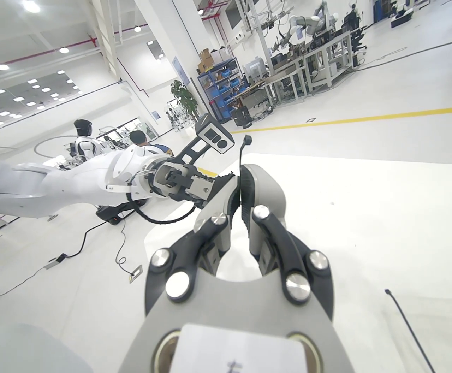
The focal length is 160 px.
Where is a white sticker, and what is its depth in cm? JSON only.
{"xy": [204, 349], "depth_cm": 4.5}
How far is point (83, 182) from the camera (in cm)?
31.8
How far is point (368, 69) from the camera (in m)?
3.06
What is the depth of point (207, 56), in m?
4.07
